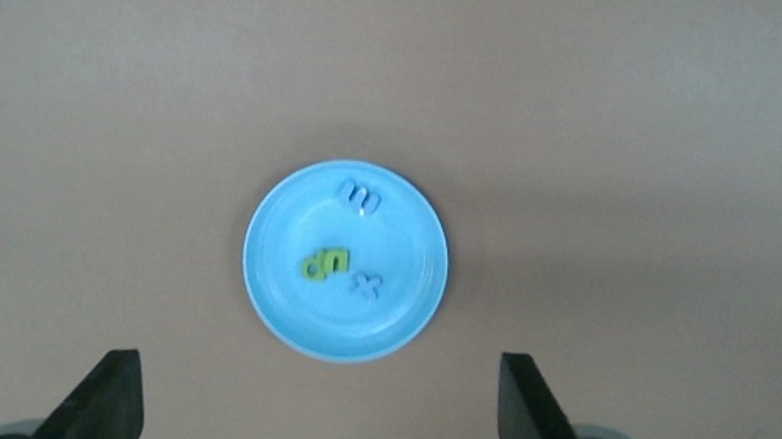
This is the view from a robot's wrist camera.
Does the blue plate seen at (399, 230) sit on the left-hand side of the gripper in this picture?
no
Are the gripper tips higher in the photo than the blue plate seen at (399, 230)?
No.
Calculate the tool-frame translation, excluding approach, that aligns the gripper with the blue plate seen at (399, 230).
Go 5.1 cm right and 4.9 cm down.
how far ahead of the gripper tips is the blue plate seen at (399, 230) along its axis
Around 44.1 cm forward.
